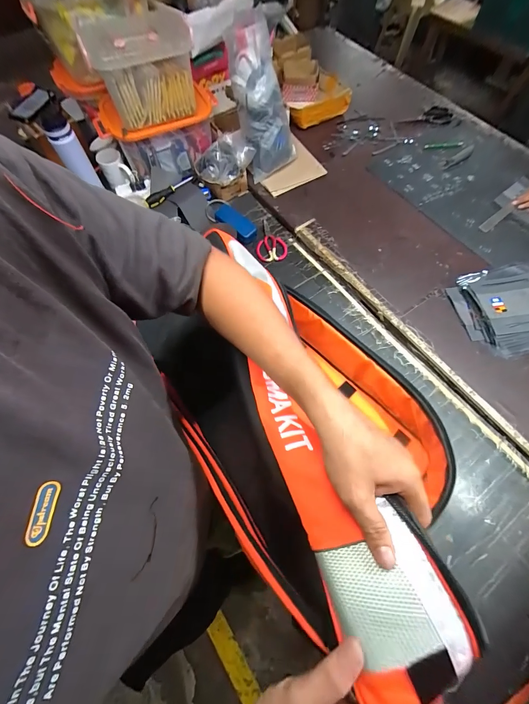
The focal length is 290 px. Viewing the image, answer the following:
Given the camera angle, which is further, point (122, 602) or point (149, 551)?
point (149, 551)

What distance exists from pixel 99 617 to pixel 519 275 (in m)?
1.154

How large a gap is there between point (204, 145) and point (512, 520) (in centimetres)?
143.3

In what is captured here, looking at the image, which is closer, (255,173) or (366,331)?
(366,331)

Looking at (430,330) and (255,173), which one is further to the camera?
(255,173)

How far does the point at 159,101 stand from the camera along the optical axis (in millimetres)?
932

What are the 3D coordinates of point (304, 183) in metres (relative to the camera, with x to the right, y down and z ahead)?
(0.143, -0.597, 1.056)

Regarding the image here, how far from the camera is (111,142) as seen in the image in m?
1.040

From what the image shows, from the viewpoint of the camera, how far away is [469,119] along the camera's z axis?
1.118 meters

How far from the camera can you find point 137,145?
3.300ft

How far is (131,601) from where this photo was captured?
0.801 feet

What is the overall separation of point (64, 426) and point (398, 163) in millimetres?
1297

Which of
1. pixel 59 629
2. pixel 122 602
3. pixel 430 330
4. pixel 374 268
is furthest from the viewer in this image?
pixel 374 268

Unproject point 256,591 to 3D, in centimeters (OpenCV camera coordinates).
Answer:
(-3.0, 99.0, 116.9)

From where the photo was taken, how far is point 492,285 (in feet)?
2.790

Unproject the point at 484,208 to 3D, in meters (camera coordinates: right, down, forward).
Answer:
(0.714, -0.462, 0.960)

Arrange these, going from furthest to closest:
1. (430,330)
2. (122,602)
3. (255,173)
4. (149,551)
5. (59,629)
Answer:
1. (255,173)
2. (430,330)
3. (149,551)
4. (122,602)
5. (59,629)

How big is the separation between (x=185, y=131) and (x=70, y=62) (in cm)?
42.2

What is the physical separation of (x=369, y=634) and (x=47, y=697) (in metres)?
0.238

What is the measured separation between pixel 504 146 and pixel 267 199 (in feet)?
2.891

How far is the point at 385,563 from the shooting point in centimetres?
24.6

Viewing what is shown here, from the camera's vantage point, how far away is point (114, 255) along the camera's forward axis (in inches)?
9.90

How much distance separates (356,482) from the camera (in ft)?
0.833
